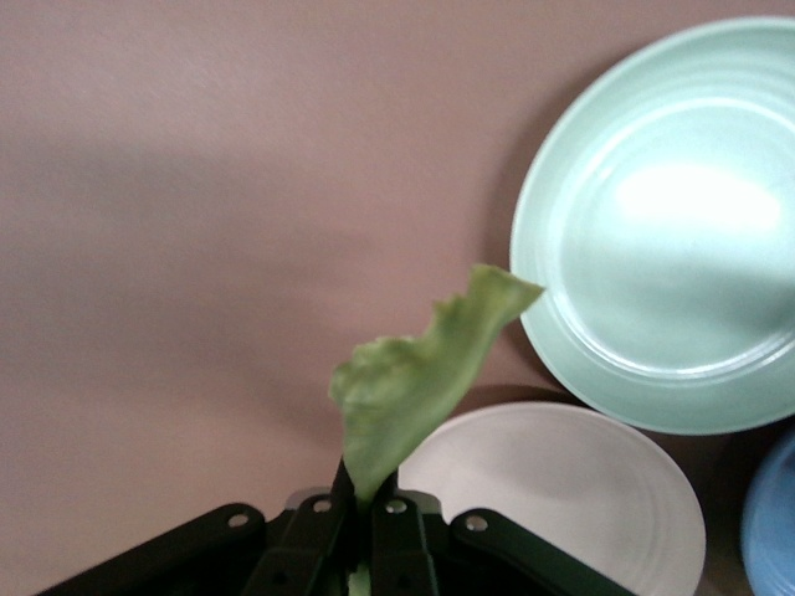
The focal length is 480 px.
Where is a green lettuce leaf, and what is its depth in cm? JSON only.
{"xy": [399, 385], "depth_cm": 13.5}
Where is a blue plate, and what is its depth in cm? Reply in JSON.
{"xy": [768, 515], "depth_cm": 27.4}
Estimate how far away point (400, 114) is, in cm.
24.9
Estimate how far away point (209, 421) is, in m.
0.302
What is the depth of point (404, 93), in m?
0.247
